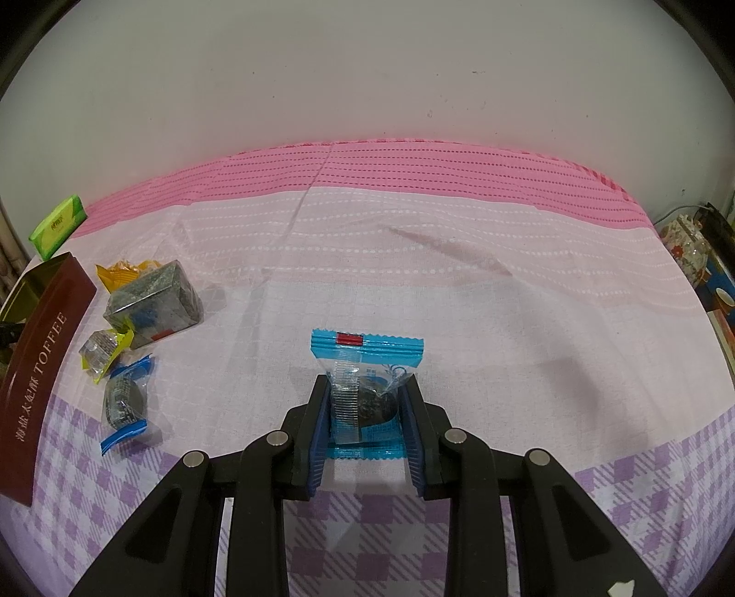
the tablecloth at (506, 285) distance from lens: 160mm
